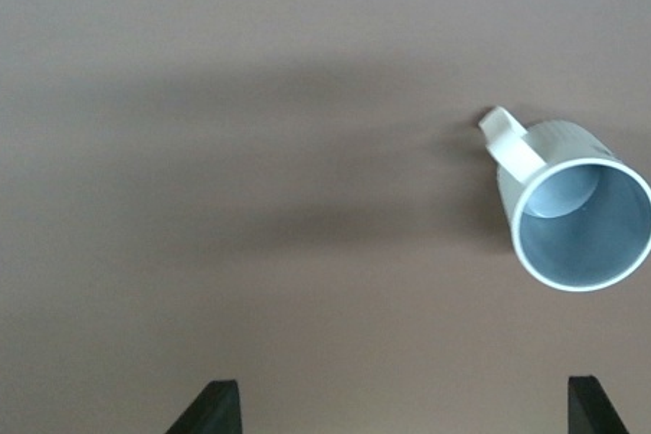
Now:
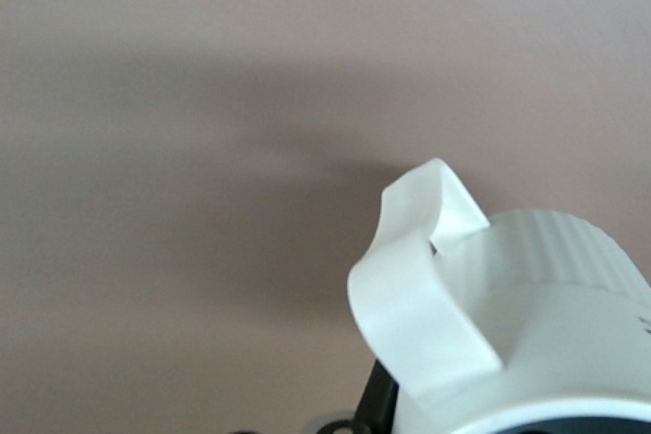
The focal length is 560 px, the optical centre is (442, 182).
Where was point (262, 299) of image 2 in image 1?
[188, 203]
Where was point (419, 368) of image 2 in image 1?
moved
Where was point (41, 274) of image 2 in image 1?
[15, 215]
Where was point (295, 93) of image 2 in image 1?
[169, 32]
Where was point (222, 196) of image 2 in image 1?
[135, 126]
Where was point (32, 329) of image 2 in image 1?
[20, 260]
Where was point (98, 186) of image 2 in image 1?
[40, 136]
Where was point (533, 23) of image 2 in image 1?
out of view
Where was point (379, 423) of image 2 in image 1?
on the gripper
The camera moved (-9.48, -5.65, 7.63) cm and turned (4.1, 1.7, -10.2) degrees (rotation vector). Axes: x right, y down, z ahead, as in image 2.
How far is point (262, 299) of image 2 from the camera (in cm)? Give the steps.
In image 1: (188, 203)
Lens distortion: small
Without the rotation = (188, 203) rotated by (-4.1, -1.7, 10.2) degrees = (164, 196)
Parallax in y = 196 - 299 = -103 px
Pixels from centre = 196 - 182 = 14 px
Depth = (focal length * move down - pixels from centre * move ahead) / parallax = (560 * (-5.65) - 14 * 7.63) / (-103) = (-3164 - 106.82) / (-103) = -3270.82 / (-103) = 31.8 cm
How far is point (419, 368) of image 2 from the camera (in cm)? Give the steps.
In image 1: it moved, so can't triangulate
Estimated depth: about 10.8 cm
